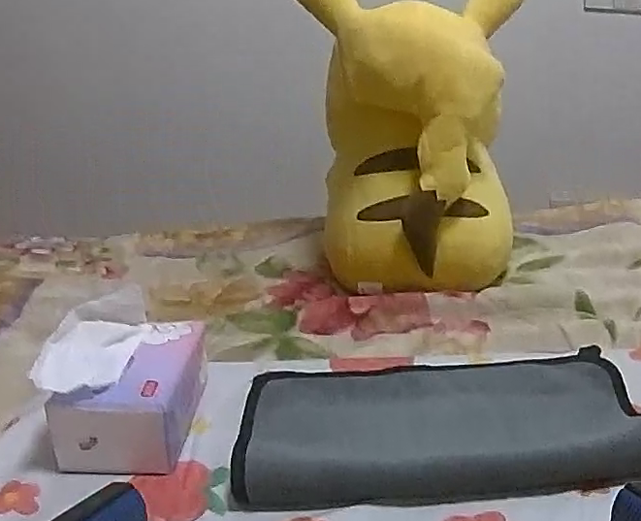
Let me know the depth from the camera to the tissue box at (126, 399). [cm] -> The tissue box at (126, 399) sits about 47.4 cm away.
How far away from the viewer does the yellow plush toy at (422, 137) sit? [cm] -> About 80.2 cm.
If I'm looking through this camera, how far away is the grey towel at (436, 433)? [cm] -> It's about 49.4 cm away.
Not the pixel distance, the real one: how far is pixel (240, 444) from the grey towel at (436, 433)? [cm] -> 13.8 cm or so.
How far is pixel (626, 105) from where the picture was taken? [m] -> That's 1.809 m.
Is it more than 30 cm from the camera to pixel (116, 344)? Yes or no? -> Yes
